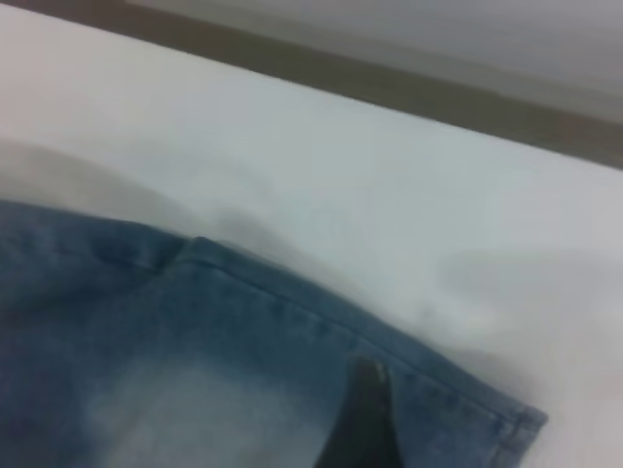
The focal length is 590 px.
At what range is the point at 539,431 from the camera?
386 mm

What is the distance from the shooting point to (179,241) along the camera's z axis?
0.424m

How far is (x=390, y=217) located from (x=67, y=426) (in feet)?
0.851

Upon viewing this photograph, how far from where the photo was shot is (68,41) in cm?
47.9

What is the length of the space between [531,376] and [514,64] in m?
0.229

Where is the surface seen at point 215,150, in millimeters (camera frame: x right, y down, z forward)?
(-67, -67, 448)

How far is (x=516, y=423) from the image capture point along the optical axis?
0.376 m

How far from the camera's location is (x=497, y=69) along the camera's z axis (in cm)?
45.5

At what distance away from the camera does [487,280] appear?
408 mm

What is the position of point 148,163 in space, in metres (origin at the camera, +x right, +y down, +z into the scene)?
(-0.119, -0.058, 0.452)

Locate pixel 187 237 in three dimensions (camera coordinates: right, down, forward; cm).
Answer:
(-8.6, -0.2, 43.4)

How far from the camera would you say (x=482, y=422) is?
0.378m

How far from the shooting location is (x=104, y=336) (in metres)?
0.401

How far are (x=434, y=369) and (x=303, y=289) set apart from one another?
10.1 cm

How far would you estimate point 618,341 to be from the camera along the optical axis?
1.287ft

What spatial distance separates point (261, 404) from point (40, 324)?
0.164 m

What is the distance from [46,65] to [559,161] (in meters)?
0.396

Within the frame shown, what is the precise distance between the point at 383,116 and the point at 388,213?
73 millimetres
